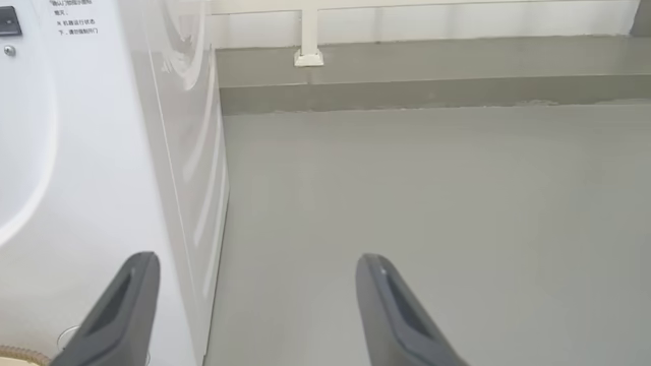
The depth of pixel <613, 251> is 31 inches.
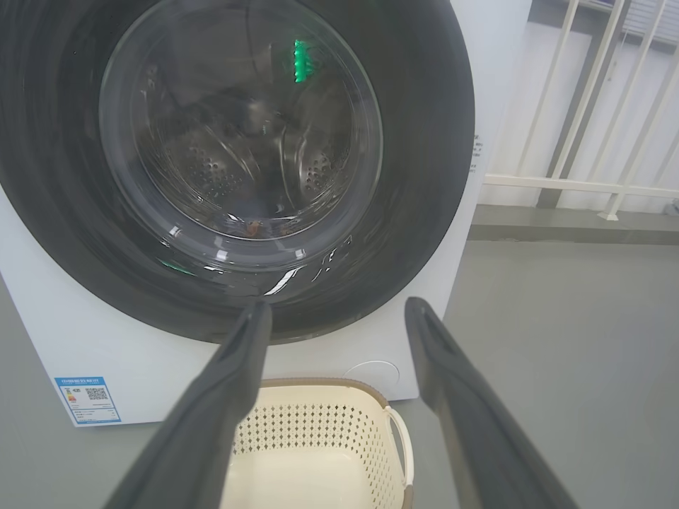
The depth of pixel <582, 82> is 47 inches.
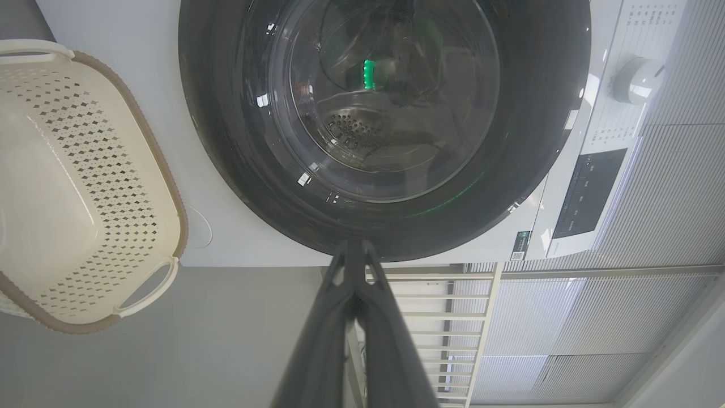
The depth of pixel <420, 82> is 14 inches.
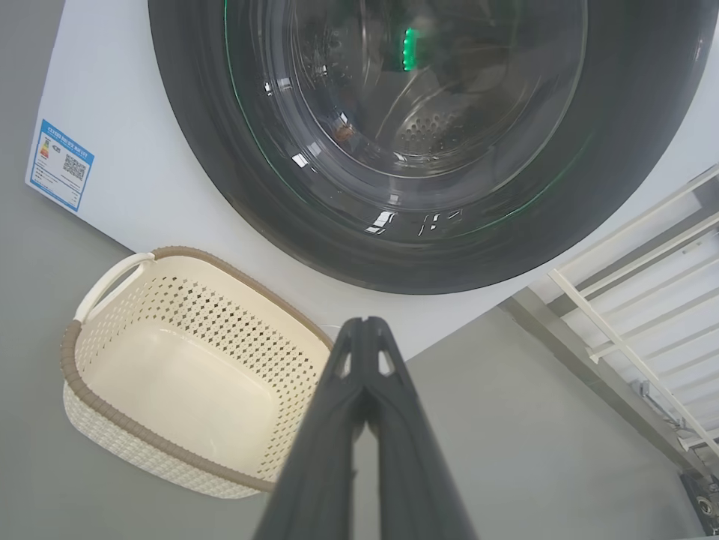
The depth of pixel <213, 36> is 12 inches.
